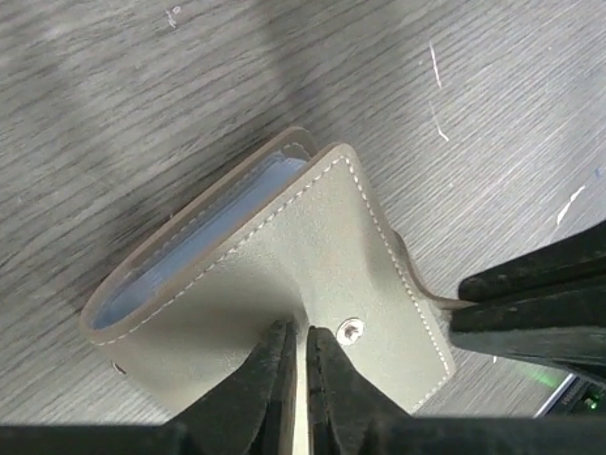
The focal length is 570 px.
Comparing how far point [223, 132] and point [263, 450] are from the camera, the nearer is point [263, 450].
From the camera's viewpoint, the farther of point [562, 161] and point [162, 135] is point [562, 161].
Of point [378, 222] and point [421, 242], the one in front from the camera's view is point [378, 222].
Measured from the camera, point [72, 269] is 5.1 inches away.
